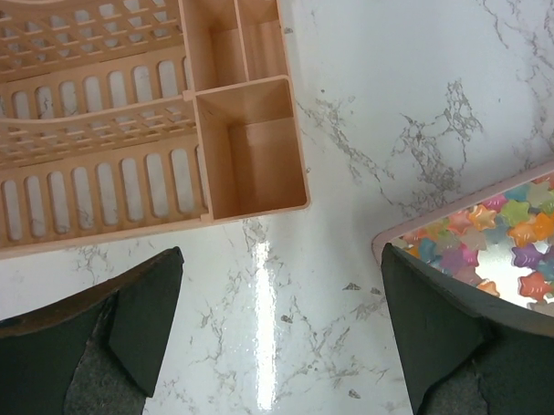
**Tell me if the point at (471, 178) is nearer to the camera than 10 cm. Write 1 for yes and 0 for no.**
0

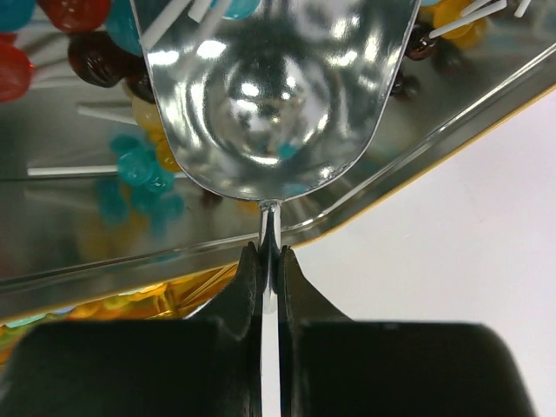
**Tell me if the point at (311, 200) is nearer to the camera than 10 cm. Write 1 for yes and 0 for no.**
0

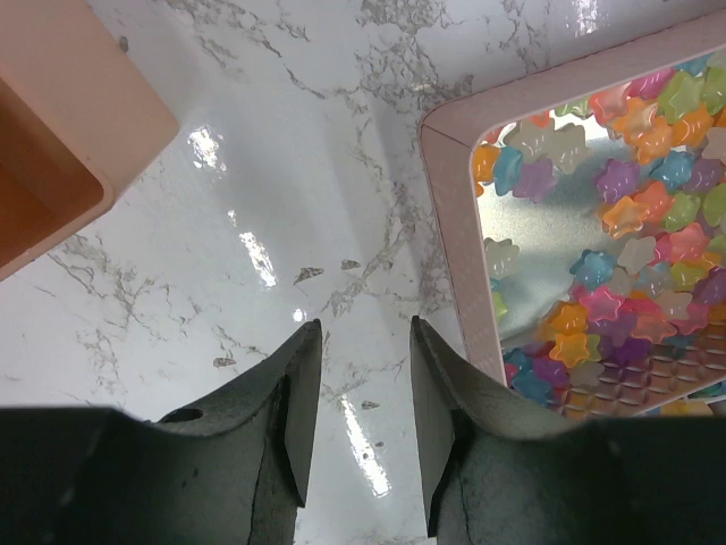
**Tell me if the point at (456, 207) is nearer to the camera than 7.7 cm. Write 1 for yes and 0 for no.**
0

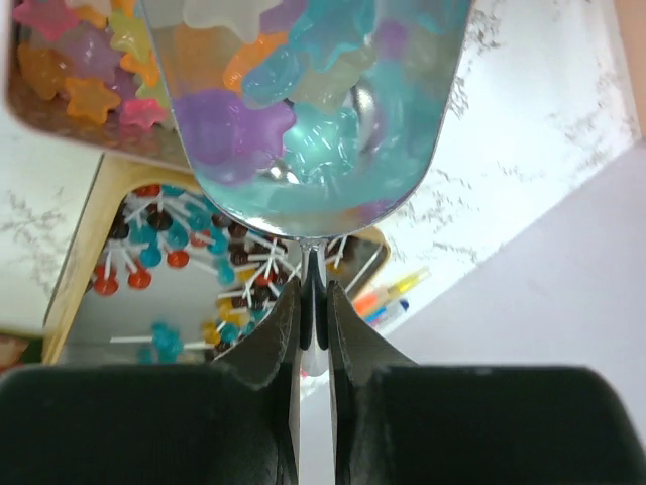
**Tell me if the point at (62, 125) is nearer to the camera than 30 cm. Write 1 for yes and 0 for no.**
1

